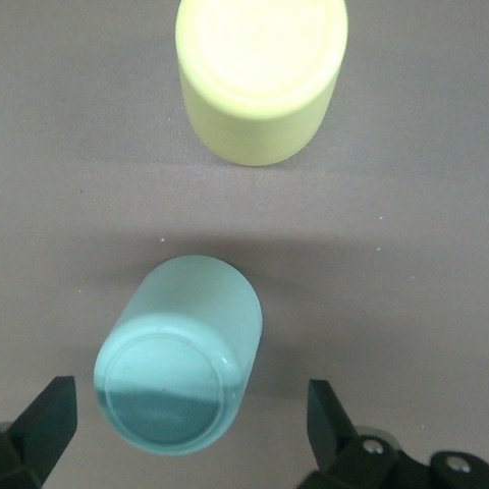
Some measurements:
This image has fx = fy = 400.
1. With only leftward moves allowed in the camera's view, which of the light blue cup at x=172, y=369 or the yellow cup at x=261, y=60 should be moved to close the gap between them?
the yellow cup
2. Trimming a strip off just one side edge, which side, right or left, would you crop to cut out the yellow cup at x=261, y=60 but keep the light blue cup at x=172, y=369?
right
